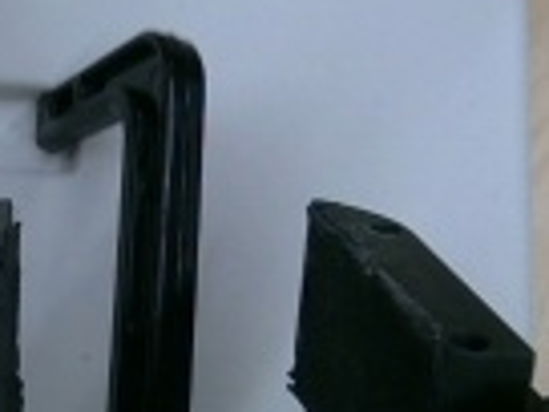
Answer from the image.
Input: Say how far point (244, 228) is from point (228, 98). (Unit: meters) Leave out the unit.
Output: 0.024
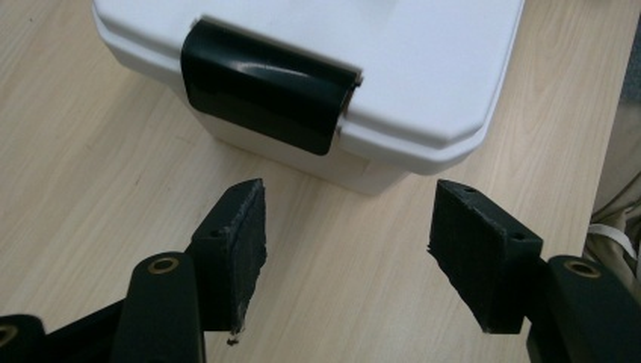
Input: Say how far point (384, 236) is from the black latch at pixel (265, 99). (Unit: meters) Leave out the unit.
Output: 0.164
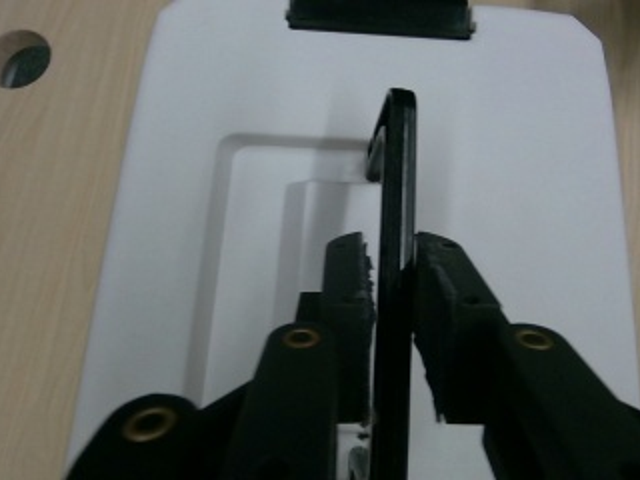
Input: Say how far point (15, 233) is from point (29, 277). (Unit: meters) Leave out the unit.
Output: 0.033
